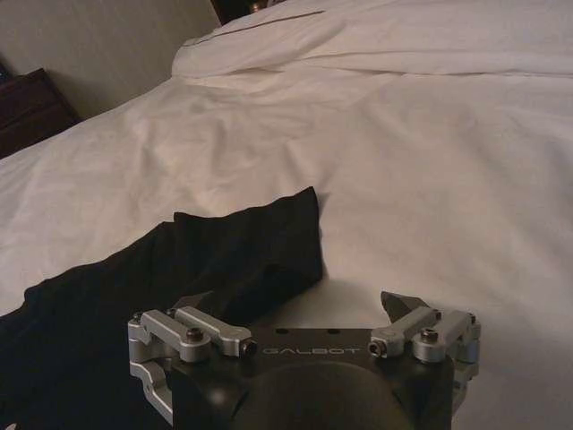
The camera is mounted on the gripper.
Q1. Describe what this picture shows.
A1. A robot gripper marked GALBOT is over a bed with white bedding, with a piece of black fabric lying on the left and a dark wooden piece of furniture in the background.

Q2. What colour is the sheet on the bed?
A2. The sheet is white.

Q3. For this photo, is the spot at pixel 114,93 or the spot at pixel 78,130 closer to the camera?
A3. The spot at pixel 78,130.

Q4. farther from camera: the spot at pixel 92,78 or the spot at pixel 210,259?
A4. The spot at pixel 92,78.

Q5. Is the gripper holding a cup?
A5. No, there is no cup in the gripper.

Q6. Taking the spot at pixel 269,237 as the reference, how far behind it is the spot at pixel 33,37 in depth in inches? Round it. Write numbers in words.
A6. Ninety-three inches.

